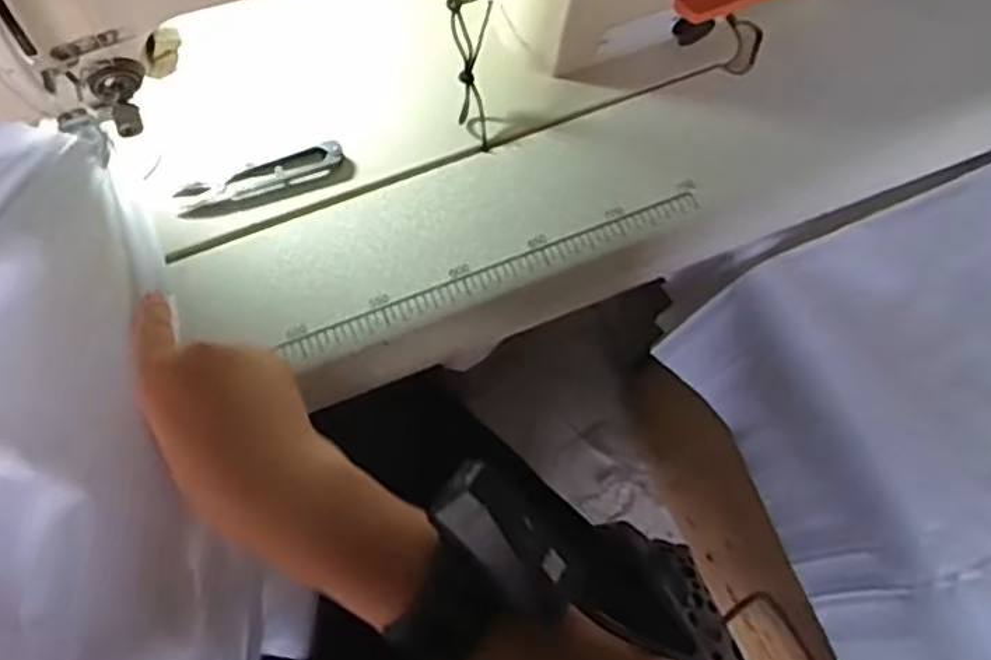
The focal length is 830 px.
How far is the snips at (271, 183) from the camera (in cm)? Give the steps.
Endpoints: (175, 211), (347, 156)
Physical size ≈ 11.0 cm
Size in pixels = √((347 − 175)² + (211 − 156)²) = 181 px
Depth = focal length × physical size / size in pixels = 830 × 11.0 / 181 = 50.4 cm
